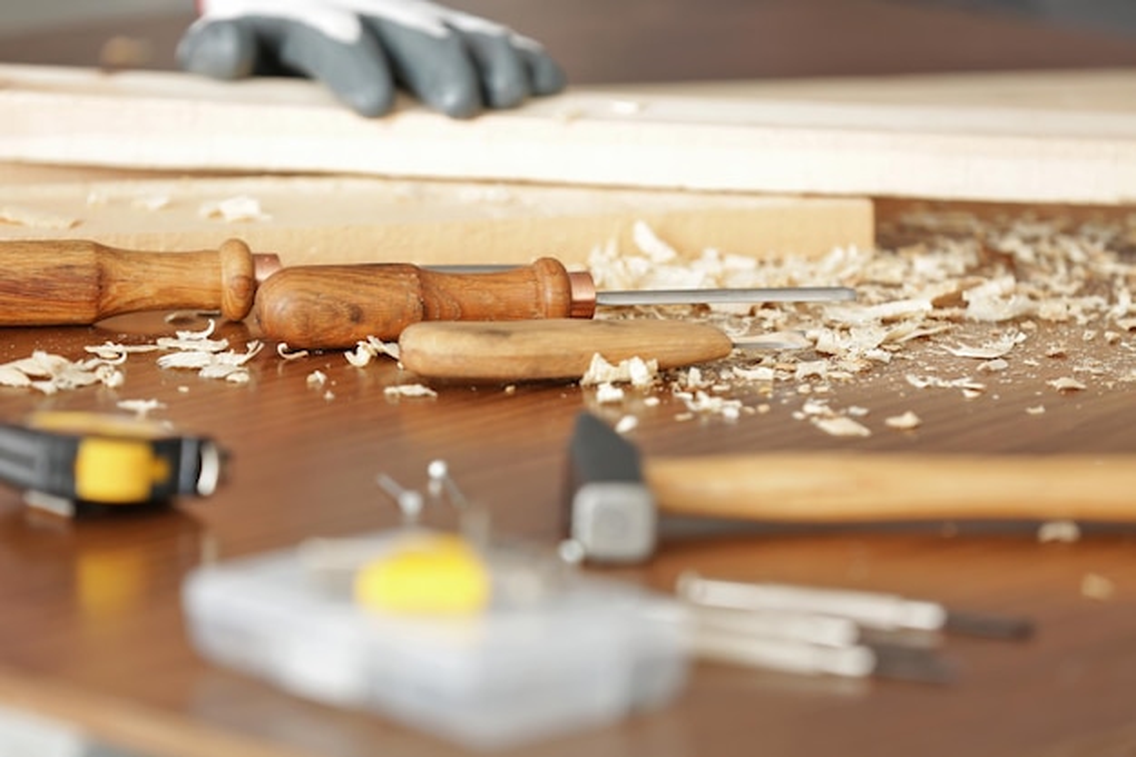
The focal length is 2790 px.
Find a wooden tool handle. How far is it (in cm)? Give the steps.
Position in the image: (552, 345)
Endpoints: (400, 349), (730, 342)
Size in pixels = sqrt((730 - 400)^2 + (349 - 342)^2) = 330 px
Real size ≈ 12.9 cm
Distance = focal length * real size / size in pixels = 2790 * 12.9 / 330 = 109.1 cm
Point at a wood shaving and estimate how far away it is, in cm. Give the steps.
Position in the image: (989, 347)
Endpoints: (953, 354), (1024, 340)
Size in pixels = sqrt((1024 - 953)^2 + (354 - 340)^2) = 72 px
Real size ≈ 3.1 cm
Distance = focal length * real size / size in pixels = 2790 * 3.1 / 72 = 120.1 cm
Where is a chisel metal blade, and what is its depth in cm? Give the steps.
Position in the image: (723, 296)
Endpoints: (596, 298), (855, 293)
Size in pixels = sqrt((855 - 596)^2 + (298 - 293)^2) = 259 px
Real size ≈ 11.3 cm
Distance = focal length * real size / size in pixels = 2790 * 11.3 / 259 = 121.7 cm
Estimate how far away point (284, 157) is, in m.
1.48
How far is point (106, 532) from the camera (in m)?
0.91
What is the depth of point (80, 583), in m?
0.87
